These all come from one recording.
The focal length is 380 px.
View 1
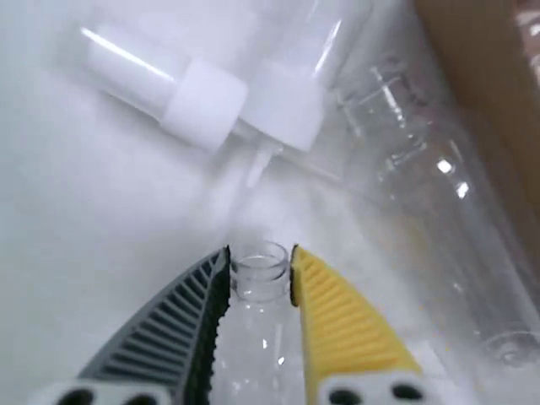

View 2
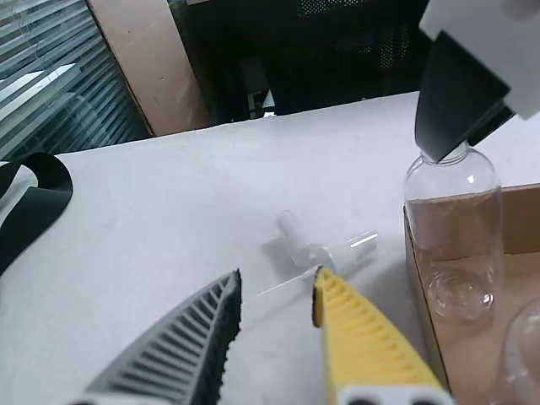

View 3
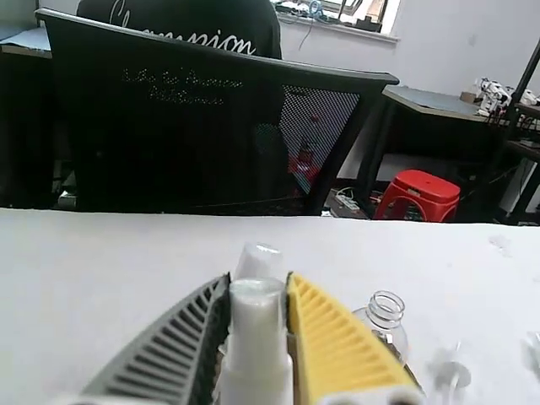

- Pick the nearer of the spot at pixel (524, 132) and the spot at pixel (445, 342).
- the spot at pixel (445, 342)
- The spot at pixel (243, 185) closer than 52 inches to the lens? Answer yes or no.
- yes
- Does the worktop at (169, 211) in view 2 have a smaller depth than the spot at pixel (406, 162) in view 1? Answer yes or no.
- no
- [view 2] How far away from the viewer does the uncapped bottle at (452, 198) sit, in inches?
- approximately 6.9 inches
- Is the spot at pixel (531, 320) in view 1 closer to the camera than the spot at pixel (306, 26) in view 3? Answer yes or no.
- yes
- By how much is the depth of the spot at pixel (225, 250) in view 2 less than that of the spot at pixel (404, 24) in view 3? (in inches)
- 71.0 inches
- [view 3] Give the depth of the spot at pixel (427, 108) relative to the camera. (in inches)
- approximately 73.7 inches
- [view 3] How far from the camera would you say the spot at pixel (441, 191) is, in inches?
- approximately 70.8 inches
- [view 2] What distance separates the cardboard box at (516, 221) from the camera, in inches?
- approximately 9.3 inches
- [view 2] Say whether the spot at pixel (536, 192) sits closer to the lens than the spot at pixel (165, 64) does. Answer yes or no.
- yes
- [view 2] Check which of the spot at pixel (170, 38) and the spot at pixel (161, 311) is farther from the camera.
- the spot at pixel (170, 38)
